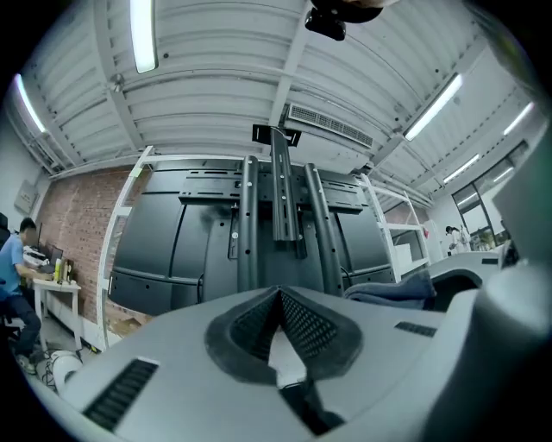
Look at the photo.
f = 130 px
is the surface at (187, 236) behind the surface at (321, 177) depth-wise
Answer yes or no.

no

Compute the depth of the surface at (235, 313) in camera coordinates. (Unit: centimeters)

around 6.2 centimetres

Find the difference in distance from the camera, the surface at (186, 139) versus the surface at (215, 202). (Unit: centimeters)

around 117.1 centimetres

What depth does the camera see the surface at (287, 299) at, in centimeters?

around 9.0 centimetres

